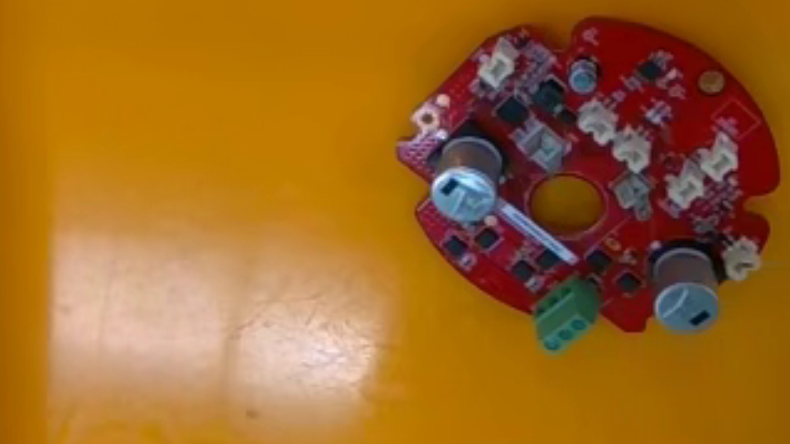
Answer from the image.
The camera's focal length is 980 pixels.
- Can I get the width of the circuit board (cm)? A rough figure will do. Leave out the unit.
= 9
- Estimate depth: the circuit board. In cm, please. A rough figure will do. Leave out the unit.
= 24
